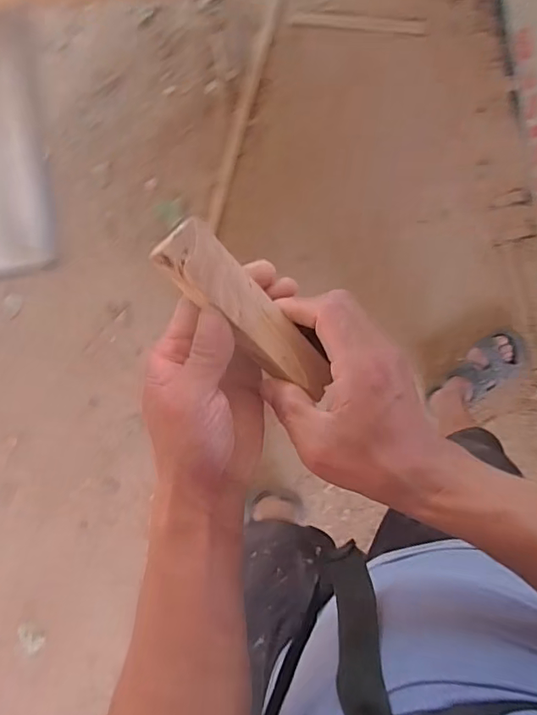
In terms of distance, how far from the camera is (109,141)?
1.278 m

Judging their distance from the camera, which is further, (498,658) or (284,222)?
(284,222)

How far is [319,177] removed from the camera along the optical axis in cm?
130.2

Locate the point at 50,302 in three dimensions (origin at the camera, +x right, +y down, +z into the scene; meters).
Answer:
(-0.582, -0.149, 1.288)

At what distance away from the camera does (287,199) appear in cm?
130.2

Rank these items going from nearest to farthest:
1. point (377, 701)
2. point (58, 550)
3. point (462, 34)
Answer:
point (377, 701), point (462, 34), point (58, 550)

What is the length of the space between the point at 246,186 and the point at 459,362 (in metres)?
0.704

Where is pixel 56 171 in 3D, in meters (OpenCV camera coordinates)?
(-0.559, -0.491, 1.262)

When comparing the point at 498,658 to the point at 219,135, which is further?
the point at 219,135

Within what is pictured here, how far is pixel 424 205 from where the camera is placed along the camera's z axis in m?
1.287

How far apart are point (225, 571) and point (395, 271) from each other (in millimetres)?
1142

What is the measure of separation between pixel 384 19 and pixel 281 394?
1259 mm

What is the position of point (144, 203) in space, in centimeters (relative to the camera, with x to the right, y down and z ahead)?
(-33.2, -41.1, 129.2)

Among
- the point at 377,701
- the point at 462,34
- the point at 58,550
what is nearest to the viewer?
the point at 377,701

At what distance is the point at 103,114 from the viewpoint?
1277 millimetres

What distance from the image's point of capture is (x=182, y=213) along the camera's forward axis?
1270 millimetres

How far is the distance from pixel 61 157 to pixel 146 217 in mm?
271

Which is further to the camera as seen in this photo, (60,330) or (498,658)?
(60,330)

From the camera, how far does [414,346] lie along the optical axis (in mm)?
1352

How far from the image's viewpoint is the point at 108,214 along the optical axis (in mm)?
1290

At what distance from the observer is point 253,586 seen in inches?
27.12

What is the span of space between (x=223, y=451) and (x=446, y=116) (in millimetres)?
1253

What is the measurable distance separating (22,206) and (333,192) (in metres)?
1.009
